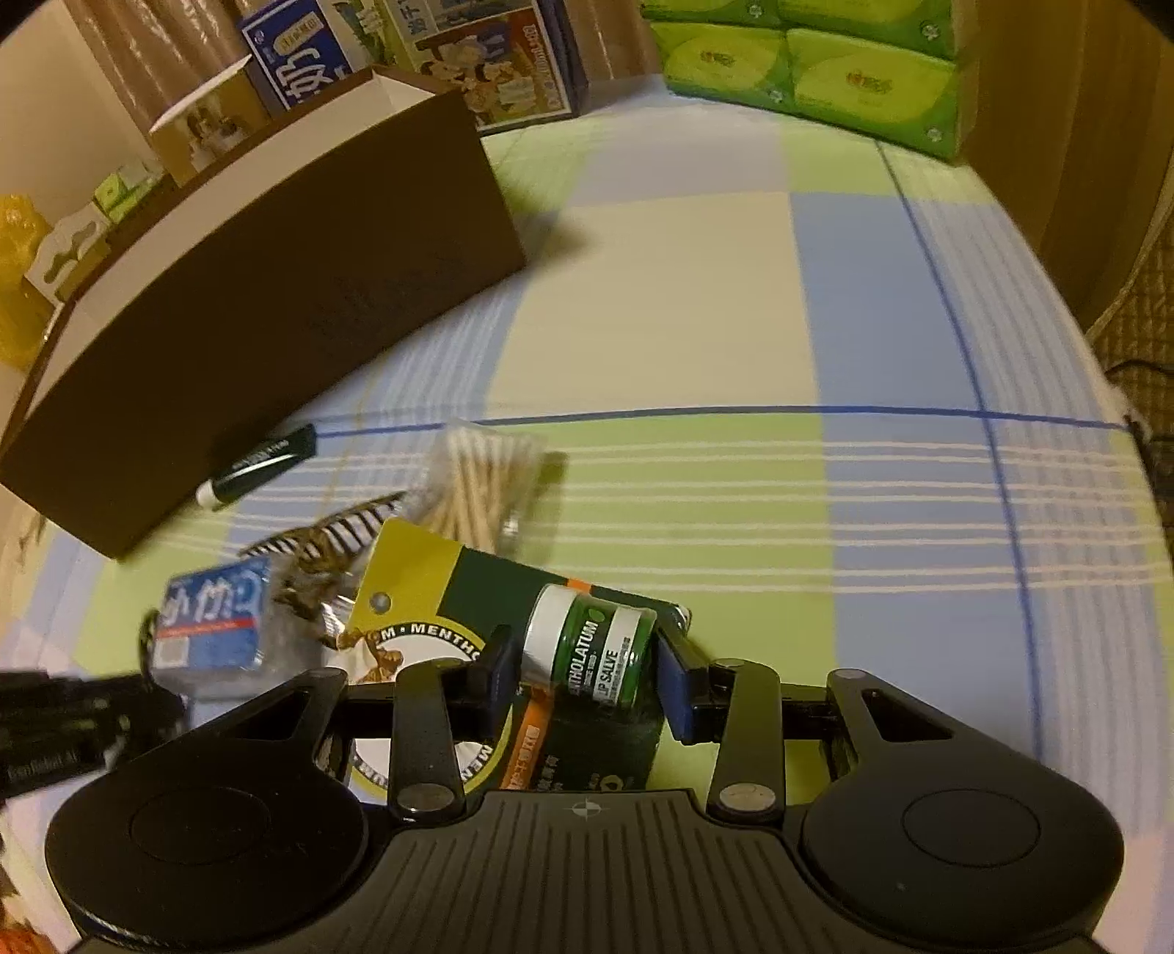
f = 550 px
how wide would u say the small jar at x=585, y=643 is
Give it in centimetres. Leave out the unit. 3.0
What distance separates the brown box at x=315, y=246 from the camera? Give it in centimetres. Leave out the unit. 21.9
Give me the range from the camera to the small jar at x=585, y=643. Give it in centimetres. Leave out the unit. 13.0
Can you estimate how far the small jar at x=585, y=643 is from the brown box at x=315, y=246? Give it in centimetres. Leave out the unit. 22.3
